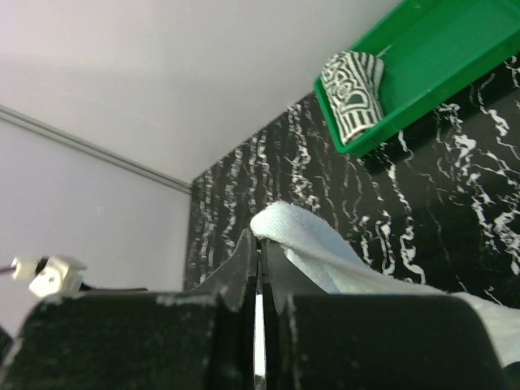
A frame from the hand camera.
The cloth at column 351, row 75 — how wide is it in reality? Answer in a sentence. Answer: From the image, the width of the cloth at column 351, row 75 is estimated at 104 millimeters.
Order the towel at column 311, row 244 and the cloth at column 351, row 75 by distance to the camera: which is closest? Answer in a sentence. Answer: Checking the towel at column 311, row 244 against the cloth at column 351, row 75, the one with less depth is the towel.
